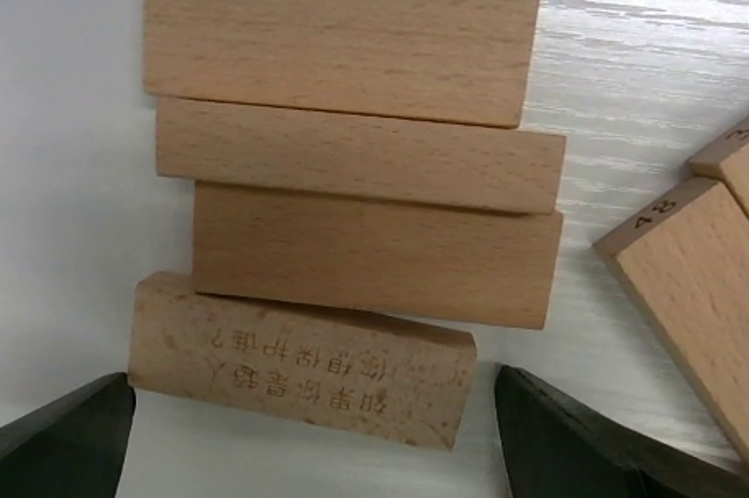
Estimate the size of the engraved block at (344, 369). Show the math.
Real size ≈ 7.5 cm
Edges: (131, 326), (466, 394)
Size in pixels = √((466 − 131)² + (394 − 326)²) = 342 px
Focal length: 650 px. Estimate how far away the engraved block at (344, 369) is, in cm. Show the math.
Depth = focal length × real size / size in pixels = 650 × 7.5 / 342 = 14.3 cm
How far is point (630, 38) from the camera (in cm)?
13.0
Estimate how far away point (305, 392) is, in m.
0.143
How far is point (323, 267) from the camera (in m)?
0.135
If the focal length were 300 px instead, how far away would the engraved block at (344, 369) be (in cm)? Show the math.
Depth = focal length × real size / size in pixels = 300 × 7.5 / 342 = 6.6 cm
